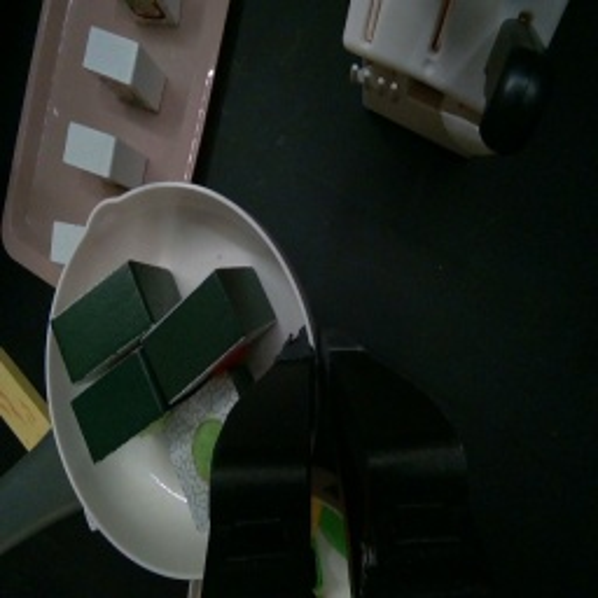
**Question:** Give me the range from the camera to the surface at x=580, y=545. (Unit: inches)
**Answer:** 8.7 inches

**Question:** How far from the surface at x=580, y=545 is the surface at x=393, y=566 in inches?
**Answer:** 9.0 inches

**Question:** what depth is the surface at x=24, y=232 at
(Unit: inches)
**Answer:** 11.7 inches

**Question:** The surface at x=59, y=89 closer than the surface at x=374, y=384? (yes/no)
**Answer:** no

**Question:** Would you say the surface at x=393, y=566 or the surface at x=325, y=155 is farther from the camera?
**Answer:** the surface at x=325, y=155

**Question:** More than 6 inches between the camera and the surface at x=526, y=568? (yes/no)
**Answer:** yes

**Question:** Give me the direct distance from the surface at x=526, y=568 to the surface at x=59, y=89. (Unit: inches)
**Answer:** 16.9 inches

